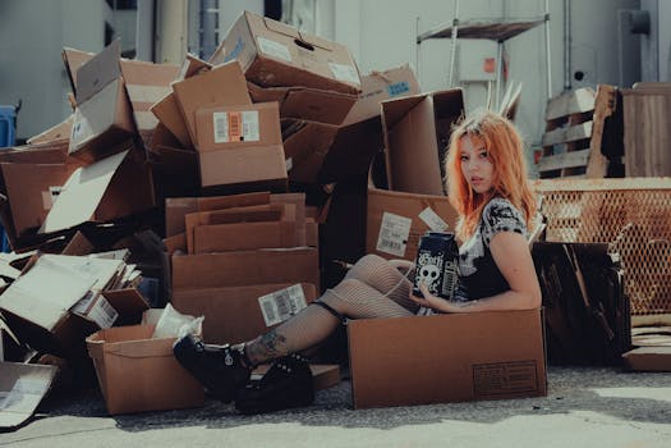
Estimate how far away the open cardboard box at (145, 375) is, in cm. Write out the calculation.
Opposite edges: (100, 390), (204, 390)
Actual size ≈ 34.5 cm
Size in the image = 204 - 100 = 104 px
Focal length ≈ 930 px
Distance = focal length * actual size / size in the image = 930 * 34.5 / 104 = 308.5 cm
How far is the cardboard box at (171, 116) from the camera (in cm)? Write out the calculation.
Opposite edges: (157, 101), (192, 147)
Actual size ≈ 25.2 cm
Size in the image = sqrt((192 - 157)^2 + (147 - 101)^2) = 58 px
Distance = focal length * actual size / size in the image = 930 * 25.2 / 58 = 404.1 cm
